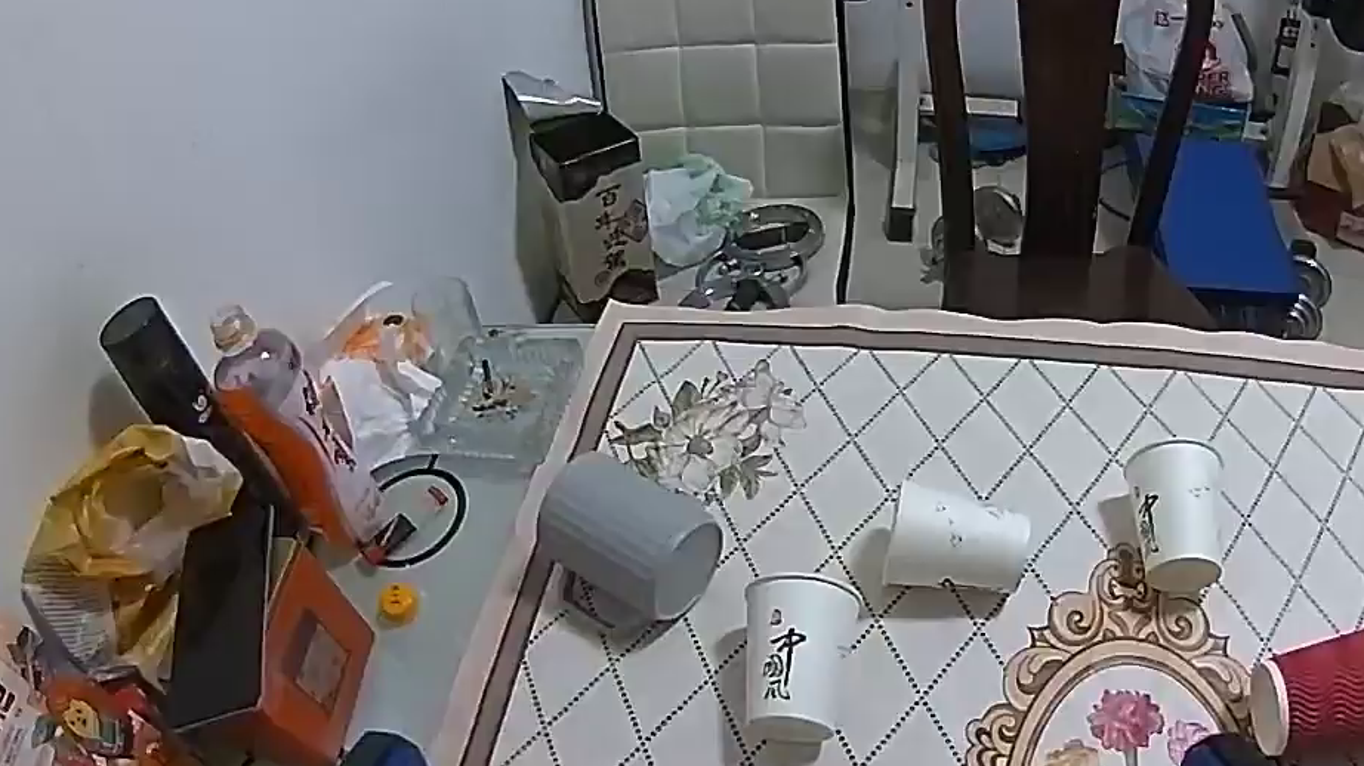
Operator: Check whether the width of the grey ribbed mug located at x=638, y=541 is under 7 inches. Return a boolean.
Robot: true
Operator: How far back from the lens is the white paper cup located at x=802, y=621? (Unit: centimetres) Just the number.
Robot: 53.5
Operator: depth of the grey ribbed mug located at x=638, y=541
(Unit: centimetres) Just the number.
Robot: 56.8
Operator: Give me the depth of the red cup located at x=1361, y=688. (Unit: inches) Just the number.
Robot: 18.1
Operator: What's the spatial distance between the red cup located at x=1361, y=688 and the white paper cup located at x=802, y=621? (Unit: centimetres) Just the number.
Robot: 34.7
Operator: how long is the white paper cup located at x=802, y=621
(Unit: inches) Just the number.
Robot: 3.9
